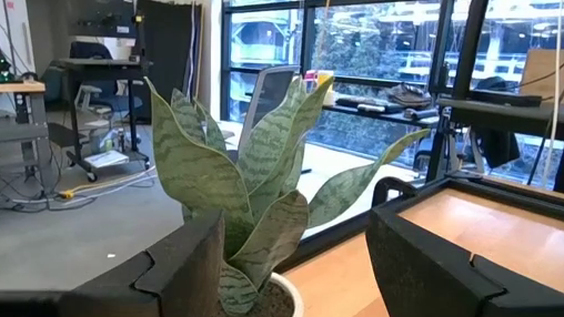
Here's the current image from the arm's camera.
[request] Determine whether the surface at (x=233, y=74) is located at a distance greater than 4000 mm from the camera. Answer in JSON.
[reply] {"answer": true}
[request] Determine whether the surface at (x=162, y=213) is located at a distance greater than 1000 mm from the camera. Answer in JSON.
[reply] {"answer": true}
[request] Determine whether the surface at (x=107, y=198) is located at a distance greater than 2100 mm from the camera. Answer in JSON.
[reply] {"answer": true}
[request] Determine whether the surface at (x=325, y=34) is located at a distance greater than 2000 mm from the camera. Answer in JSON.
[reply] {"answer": true}
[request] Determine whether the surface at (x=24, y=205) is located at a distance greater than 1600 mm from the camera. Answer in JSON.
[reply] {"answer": true}
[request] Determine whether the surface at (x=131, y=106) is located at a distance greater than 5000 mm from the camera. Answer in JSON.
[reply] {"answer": false}
